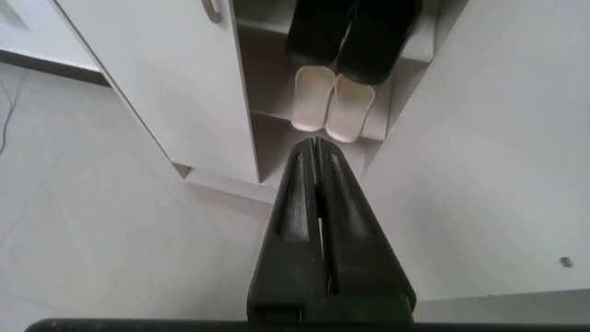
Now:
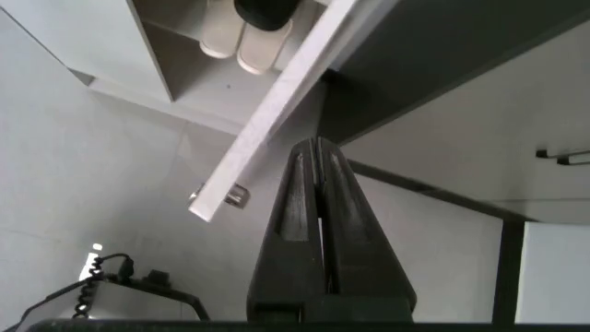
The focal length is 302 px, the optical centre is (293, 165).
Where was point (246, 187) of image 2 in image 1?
hidden
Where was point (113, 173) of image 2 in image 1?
[207, 258]
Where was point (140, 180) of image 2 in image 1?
[232, 263]
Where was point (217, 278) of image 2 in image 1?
out of view
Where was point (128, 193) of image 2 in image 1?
[220, 277]
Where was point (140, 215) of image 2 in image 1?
[232, 301]
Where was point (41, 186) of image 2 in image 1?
[145, 274]
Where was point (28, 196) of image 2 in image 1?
[133, 284]
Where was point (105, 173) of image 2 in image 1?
[200, 258]
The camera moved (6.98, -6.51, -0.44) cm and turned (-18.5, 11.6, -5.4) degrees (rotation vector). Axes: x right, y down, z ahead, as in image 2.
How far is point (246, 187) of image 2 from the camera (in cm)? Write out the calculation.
In image 1: hidden, so can't triangulate
Depth by eye: about 91.2 cm
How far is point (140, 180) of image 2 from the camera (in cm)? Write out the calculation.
In image 1: (232, 263)
Lens distortion: small
Without the rotation = (232, 263) rotated by (18.5, -11.6, 5.4) degrees = (164, 156)
Disparity in x = 164 - 140 = 24 px
Pixels from centre = 164 - 293 = -129 px
Depth = (focal length * move right - pixels from centre * move ahead) / disparity = (302 * 6.98 - (-129) * (-0.44)) / 24 = (2107.96 - 56.76) / 24 = 2051.2 / 24 = 85.5 cm
